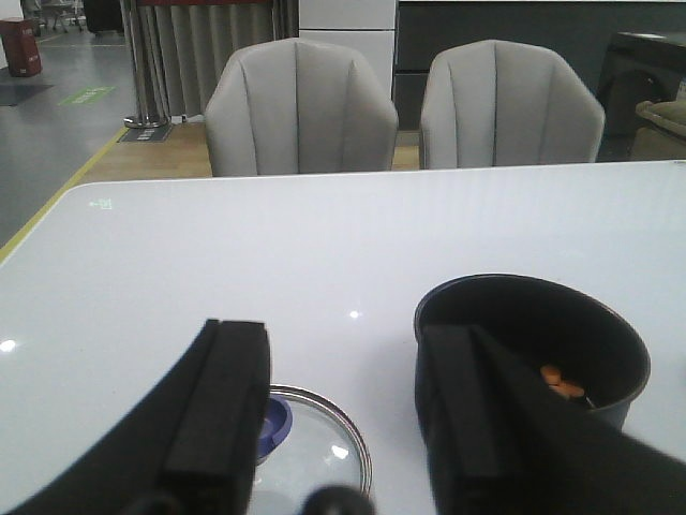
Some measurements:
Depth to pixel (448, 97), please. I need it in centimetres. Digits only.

135

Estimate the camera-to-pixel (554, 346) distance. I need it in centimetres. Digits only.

46

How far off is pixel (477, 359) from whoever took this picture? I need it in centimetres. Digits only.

10

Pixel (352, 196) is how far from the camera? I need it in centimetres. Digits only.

87

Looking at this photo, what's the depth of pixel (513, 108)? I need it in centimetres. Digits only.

141

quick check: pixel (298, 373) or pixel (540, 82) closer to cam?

pixel (298, 373)

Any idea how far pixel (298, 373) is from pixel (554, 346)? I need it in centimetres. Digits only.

23

